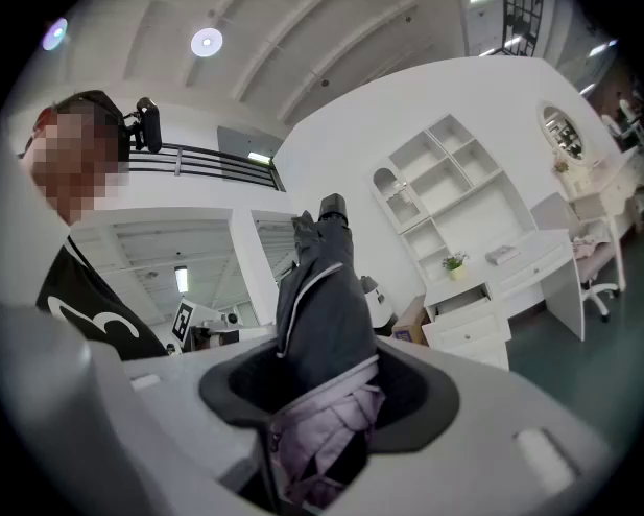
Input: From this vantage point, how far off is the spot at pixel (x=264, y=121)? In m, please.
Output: 4.017 metres
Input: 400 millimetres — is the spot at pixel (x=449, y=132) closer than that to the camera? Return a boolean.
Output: False
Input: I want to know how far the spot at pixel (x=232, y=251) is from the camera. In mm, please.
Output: 3134 millimetres
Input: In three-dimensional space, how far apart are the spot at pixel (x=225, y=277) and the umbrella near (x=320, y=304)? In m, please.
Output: 4.688 metres
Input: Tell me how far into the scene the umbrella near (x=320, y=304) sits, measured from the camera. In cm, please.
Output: 9.5 centimetres
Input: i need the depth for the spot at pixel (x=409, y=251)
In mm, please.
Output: 1232 millimetres
